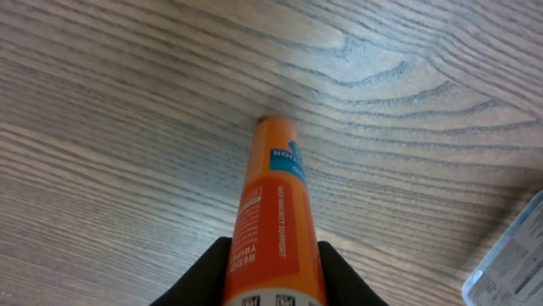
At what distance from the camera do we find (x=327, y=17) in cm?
15.0

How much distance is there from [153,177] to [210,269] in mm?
132

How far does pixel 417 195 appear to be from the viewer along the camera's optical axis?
0.616 ft

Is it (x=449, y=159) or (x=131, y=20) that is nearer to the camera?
(x=131, y=20)

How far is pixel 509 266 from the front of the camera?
0.629 ft

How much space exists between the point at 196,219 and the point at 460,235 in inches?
7.54

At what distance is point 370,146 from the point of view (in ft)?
0.58

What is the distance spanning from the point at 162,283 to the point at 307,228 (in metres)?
0.18

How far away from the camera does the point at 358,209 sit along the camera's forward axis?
19.2cm

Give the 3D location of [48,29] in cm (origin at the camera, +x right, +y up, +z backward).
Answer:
(-12.6, 7.0, -15.3)

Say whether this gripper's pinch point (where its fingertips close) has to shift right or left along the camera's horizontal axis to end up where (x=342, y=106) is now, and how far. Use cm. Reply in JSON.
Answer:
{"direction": "right", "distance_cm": 4.3}

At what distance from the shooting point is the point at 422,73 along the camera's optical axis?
16.0cm

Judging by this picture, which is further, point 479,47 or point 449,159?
point 449,159

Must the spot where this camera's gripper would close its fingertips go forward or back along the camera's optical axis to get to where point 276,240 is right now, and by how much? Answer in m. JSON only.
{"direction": "back", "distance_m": 0.019}

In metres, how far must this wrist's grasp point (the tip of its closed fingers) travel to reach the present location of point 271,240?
0.02

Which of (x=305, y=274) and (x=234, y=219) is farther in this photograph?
(x=234, y=219)

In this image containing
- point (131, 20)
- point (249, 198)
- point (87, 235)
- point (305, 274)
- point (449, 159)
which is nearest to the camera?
point (305, 274)

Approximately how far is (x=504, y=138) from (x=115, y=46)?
0.797 ft

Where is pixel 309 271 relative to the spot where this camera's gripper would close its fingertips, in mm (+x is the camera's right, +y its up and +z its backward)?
(10, 4, 25)

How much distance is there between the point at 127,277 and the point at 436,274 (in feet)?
0.79

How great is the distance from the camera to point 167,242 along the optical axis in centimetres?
20.3

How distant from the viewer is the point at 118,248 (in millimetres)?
205

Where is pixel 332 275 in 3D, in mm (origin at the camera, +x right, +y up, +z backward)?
(15, -31, -69)

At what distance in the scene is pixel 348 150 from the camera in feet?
0.58

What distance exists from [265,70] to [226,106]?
32mm

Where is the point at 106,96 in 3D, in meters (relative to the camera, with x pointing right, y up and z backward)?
(-0.101, 0.035, -0.166)

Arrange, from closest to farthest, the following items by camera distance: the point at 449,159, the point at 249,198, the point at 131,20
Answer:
the point at 249,198 → the point at 131,20 → the point at 449,159
